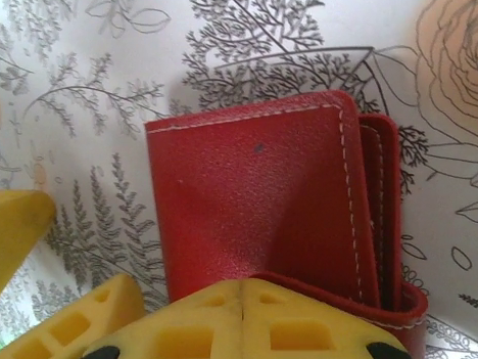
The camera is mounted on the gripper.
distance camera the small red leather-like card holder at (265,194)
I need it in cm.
9.5
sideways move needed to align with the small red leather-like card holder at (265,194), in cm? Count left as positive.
-0.6
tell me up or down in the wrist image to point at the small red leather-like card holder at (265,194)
up
